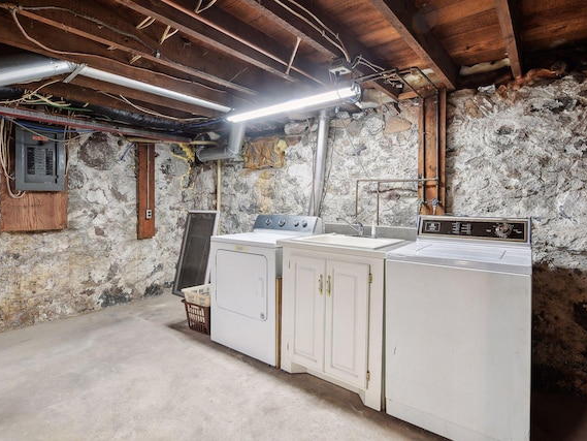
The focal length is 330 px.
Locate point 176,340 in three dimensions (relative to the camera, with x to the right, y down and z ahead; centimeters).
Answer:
(-103, 106, 289)

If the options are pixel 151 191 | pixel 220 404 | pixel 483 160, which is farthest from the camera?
pixel 151 191

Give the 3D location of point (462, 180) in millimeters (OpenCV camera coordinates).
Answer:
(1294, -308, 2580)

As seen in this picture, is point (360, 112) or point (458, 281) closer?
point (458, 281)

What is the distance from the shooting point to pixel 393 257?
1906 millimetres

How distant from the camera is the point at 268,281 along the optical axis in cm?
248

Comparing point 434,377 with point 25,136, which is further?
point 25,136

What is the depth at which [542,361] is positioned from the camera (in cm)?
228

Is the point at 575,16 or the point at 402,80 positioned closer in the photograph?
the point at 575,16

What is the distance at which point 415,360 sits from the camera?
182cm

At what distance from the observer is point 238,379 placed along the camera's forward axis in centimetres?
228

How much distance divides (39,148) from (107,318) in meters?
1.81

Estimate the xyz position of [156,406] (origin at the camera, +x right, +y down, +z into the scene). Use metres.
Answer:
(-0.83, 1.12, 1.97)

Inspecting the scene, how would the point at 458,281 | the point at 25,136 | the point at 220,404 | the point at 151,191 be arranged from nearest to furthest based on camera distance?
the point at 458,281
the point at 220,404
the point at 25,136
the point at 151,191

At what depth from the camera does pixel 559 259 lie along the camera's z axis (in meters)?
2.22

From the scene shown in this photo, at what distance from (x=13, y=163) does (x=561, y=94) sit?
4.45 meters

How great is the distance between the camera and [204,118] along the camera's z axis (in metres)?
3.54

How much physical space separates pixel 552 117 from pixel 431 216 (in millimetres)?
981

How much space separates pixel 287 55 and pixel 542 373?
2.74m

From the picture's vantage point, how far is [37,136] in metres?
3.07

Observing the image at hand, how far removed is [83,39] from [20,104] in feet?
4.32

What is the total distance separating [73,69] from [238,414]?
237 centimetres

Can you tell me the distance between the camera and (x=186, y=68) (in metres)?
2.19
